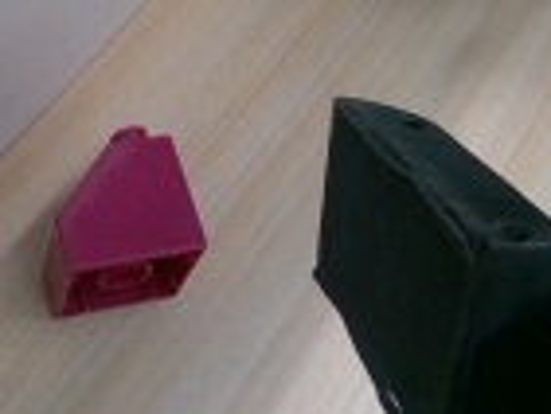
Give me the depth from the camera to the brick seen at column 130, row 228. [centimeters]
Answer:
Estimated at 18.3 centimeters.
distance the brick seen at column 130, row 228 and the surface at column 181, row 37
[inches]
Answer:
About 3.5 inches.
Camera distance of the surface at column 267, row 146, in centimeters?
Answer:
Approximately 24.3 centimeters.
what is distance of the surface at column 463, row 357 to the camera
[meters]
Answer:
It's 0.081 meters away.
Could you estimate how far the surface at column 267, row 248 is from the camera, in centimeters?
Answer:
22.8 centimeters, roughly.
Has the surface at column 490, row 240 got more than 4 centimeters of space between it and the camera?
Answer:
Yes
